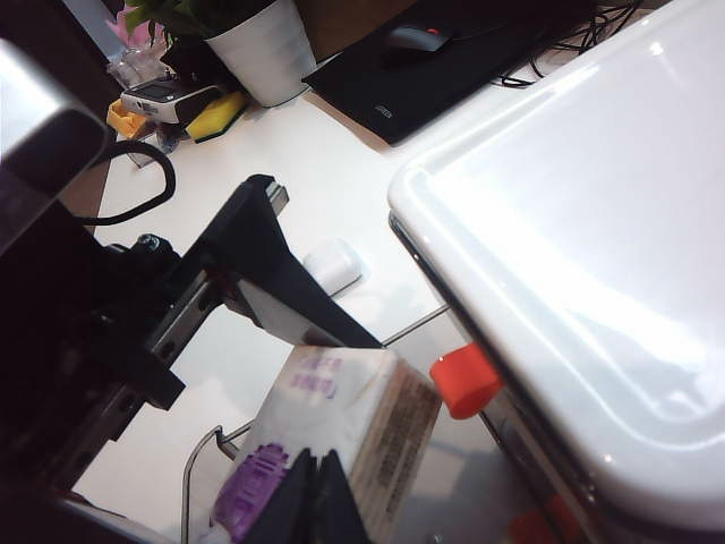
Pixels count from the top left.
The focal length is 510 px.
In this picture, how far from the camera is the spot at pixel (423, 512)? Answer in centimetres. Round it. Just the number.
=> 25
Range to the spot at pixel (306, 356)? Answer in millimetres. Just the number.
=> 164
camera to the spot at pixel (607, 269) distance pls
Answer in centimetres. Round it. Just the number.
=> 11
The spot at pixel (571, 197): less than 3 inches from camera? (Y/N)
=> N.
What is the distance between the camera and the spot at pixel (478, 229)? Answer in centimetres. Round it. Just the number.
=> 13
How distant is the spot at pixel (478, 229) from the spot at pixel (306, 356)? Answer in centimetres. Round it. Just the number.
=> 7
